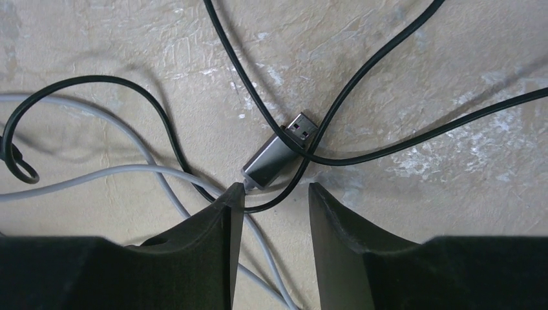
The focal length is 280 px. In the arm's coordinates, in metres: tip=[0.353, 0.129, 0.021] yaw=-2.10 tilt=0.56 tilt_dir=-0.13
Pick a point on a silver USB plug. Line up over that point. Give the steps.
Silver USB plug: pixel (274, 155)
Spot straight below the gripper: (280, 180)
Offset right in the picture ≈ -0.001 m
Offset up in the picture ≈ 0.018 m
Picture right, in the arm's axes = (cos(yaw), sin(yaw)) = (cos(-2.10), sin(-2.10)) = (-0.505, -0.863)
Picture up, in the arm's axes = (-sin(yaw), cos(yaw)) = (0.863, -0.505)
Move = offset right · picture right + offset up · picture up = -0.001 · (-0.505, -0.863) + 0.018 · (0.863, -0.505) = (0.016, -0.008) m
Target = tip + move = (0.353, 0.129) + (0.016, -0.008) = (0.369, 0.121) m
Length of the move = √(0.016² + (-0.008)²) = 0.018 m
Lined up before moving (within 0.02 m)? 0.018 < 0.02, so yes
